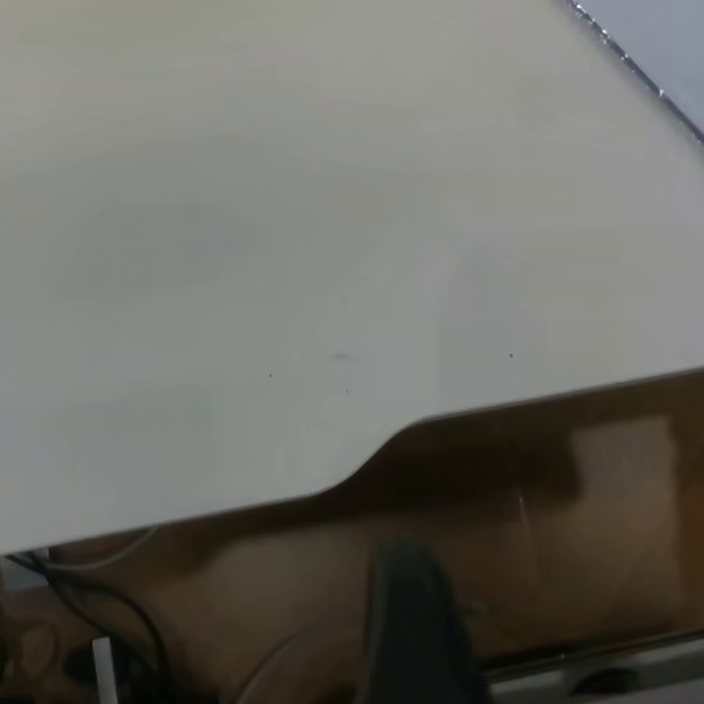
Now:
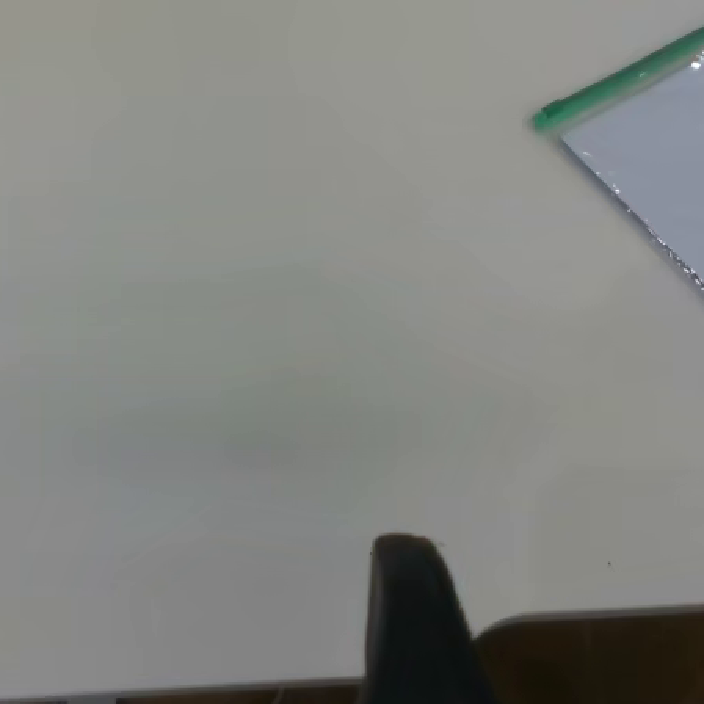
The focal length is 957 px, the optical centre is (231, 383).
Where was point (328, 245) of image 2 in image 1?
[192, 23]
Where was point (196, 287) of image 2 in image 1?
[45, 90]
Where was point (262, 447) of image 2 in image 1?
[143, 273]
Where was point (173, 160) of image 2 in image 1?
out of view
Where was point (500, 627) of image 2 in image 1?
[409, 429]
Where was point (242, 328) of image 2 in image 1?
[104, 136]
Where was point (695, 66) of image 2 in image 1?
out of view
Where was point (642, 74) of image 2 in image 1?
out of view
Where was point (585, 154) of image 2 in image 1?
out of view
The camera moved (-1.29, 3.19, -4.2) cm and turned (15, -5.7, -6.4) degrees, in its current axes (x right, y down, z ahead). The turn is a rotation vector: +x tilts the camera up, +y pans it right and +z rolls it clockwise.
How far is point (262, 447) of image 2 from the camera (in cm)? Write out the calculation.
Match in image 1: (143, 273)
Lens distortion: small
Corrected for the turn = (143, 273) rotated by (-15, 5.7, 6.4) degrees = (237, 521)
Shift in y = 521 - 447 = 74 px
Pixels from centre = 521 - 383 = 138 px
Depth = (focal length * move down - pixels from centre * move ahead) / shift = (957 * 3.19 - 138 * (-4.2)) / 74 = (3052.83 - (-579.6)) / 74 = 3632.43 / 74 = 49.1 cm
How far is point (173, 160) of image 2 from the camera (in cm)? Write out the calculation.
Match in image 1: out of view, so can't triangulate
Depth by eye: about 58.5 cm
